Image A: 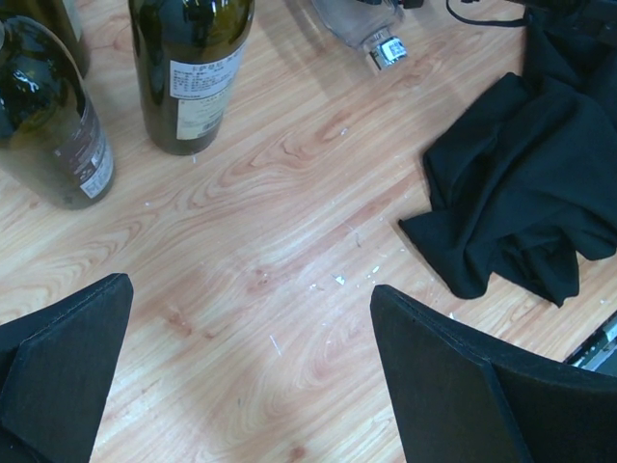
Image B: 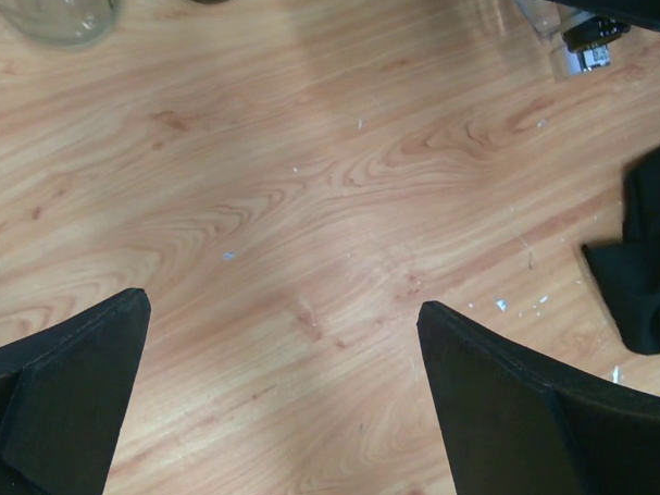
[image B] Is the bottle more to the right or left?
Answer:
left
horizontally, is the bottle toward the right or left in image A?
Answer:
left
